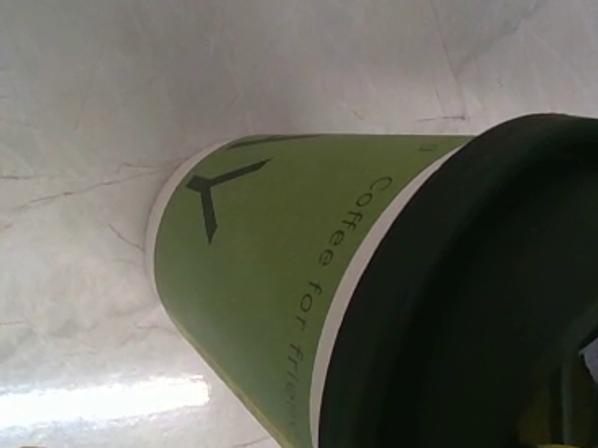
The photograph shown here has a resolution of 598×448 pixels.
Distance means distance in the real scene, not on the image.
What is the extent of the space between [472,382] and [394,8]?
0.528ft

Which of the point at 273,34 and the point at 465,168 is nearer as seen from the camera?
the point at 465,168

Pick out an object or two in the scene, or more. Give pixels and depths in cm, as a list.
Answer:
- cup [260,286]: 11.4 cm
- black lid [504,335]: 8.1 cm

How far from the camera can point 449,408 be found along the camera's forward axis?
83 millimetres

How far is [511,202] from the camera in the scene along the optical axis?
90 millimetres

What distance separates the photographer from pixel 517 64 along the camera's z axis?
0.840 feet

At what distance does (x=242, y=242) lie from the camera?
127 millimetres

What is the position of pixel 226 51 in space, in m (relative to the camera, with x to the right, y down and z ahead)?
(-0.020, -0.049, 0.181)

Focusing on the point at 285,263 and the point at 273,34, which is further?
the point at 273,34

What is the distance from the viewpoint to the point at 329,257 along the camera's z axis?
10.0 centimetres

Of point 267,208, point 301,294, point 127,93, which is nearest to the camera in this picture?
point 301,294

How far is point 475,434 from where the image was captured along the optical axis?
80 millimetres

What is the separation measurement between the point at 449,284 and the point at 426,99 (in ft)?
0.514

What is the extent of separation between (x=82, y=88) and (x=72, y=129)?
10 mm

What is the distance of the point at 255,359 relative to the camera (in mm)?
113

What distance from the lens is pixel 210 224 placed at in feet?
0.471

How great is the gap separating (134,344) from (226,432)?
0.163ft

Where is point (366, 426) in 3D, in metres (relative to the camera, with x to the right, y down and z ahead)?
(0.009, 0.027, 0.084)
